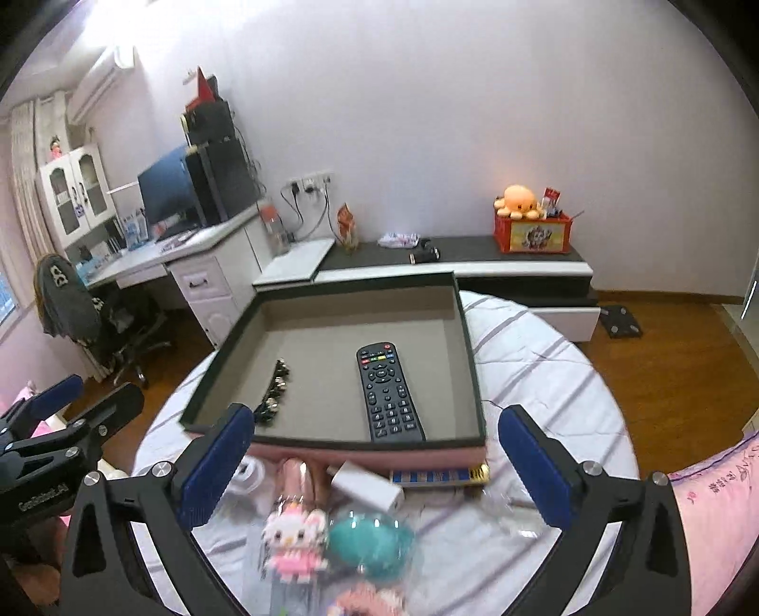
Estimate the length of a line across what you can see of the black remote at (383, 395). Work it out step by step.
Real size ≈ 4.2 cm
Edge pixels: (364, 402), (407, 389)
Size in pixels = √((407 - 364)² + (402 - 389)²) = 45 px
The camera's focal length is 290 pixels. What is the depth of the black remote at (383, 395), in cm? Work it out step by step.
Distance from the camera = focal length · real size / size in pixels = 290 · 4.2 / 45 = 27.1 cm
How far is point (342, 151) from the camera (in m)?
1.171
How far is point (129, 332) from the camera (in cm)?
135.3
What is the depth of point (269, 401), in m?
0.297
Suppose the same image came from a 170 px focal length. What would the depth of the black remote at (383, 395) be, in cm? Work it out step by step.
Distance from the camera = focal length · real size / size in pixels = 170 · 4.2 / 45 = 15.9 cm
